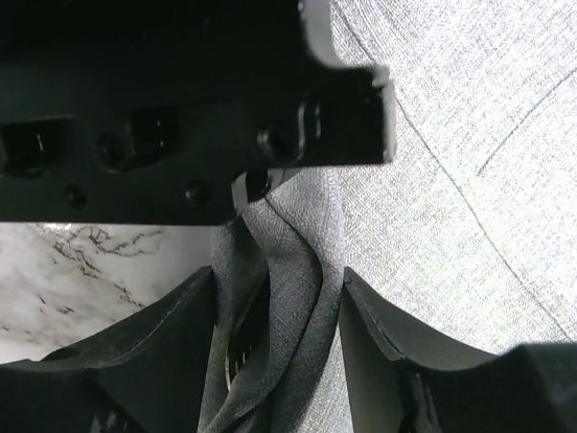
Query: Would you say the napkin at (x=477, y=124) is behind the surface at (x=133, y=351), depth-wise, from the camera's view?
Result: yes
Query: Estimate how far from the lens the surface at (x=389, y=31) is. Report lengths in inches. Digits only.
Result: 6.2
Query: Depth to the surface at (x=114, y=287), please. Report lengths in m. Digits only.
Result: 0.147
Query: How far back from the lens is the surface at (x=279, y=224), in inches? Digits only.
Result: 5.5
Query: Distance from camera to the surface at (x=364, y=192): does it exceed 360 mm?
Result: no
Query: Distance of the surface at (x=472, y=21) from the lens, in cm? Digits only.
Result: 16.5
